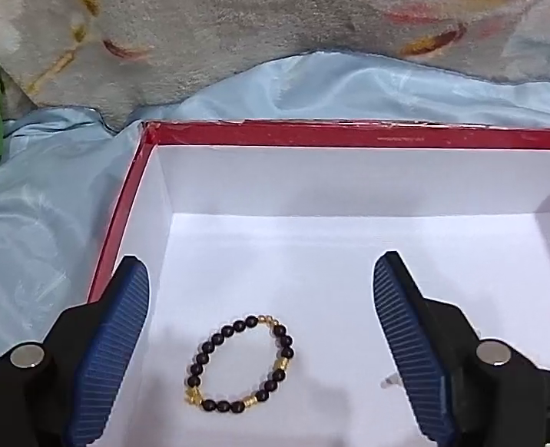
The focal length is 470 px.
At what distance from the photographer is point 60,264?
322 millimetres

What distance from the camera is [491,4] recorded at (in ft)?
1.02

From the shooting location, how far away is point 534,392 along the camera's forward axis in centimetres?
6.9

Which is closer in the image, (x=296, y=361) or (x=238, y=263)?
(x=296, y=361)

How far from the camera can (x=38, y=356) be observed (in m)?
0.08

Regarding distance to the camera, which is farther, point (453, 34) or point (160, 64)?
point (160, 64)

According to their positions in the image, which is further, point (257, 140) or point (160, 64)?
point (160, 64)

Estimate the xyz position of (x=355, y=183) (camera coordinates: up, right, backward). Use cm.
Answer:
(2.7, 5.5, -32.1)

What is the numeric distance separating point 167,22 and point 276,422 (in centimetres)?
30.0

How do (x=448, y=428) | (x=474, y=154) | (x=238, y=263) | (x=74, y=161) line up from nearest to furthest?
(x=448, y=428) → (x=474, y=154) → (x=238, y=263) → (x=74, y=161)

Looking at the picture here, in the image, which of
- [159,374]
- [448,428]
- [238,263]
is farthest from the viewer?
[238,263]

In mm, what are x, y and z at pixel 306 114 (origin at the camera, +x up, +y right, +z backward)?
(89, 26, -382)

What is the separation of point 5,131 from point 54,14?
0.14 metres

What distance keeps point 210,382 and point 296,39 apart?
0.27 m

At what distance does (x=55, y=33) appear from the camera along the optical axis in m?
0.35

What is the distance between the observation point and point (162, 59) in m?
0.37

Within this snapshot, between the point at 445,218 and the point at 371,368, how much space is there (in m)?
0.14

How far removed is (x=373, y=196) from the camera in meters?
0.33

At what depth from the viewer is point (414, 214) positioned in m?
0.35

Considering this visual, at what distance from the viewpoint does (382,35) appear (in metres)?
0.35

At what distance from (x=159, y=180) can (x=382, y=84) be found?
19.6cm

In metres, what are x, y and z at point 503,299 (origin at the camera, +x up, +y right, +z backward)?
(-0.060, 0.161, -0.306)
